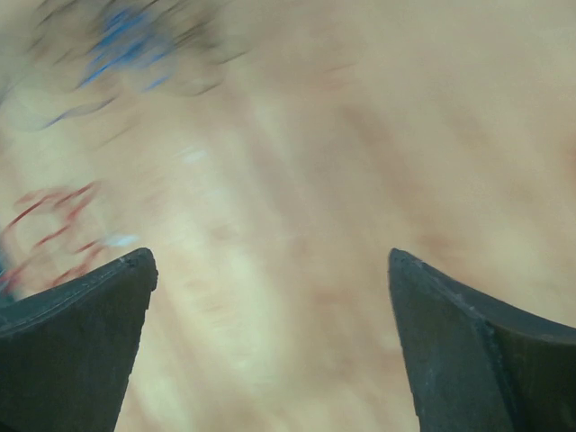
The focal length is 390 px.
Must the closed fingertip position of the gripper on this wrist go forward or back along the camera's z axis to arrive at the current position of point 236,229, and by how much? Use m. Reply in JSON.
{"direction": "forward", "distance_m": 0.200}

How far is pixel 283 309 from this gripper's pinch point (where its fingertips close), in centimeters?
20.3

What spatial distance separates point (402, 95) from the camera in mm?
343

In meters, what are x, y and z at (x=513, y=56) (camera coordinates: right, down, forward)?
(0.197, -0.140, 0.336)

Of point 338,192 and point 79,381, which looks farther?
point 338,192

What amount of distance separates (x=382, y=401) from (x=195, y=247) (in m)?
0.21

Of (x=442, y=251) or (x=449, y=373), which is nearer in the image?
(x=449, y=373)

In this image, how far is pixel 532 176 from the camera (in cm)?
32.8

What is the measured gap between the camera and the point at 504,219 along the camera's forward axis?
1.078 feet

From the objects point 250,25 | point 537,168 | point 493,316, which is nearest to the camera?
point 493,316

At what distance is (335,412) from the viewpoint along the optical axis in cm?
33.2

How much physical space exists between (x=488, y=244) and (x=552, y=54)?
0.17 meters

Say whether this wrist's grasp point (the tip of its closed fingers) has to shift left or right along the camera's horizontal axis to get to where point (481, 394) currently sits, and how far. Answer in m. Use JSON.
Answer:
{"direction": "right", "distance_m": 0.047}

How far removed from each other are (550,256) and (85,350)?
353 mm

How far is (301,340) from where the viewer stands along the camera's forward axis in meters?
0.34

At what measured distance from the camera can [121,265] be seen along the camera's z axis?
12.3 cm

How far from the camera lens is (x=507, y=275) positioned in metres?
0.33

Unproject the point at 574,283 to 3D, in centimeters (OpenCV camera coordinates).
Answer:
(23.7, 5.6, 32.0)

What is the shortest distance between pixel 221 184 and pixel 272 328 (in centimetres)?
13.6

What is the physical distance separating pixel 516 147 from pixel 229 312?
0.29 m

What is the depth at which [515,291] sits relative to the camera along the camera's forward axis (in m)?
0.32

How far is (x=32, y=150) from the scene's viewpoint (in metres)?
0.37

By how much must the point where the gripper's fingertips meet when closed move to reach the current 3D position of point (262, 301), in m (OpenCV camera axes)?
(-0.015, 0.059, 0.194)

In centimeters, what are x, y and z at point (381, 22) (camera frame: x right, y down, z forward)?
(8.4, -17.6, 34.8)

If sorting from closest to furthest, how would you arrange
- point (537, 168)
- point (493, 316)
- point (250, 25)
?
point (493, 316)
point (537, 168)
point (250, 25)

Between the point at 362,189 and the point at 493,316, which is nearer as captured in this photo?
the point at 493,316

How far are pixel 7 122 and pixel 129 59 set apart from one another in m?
0.14
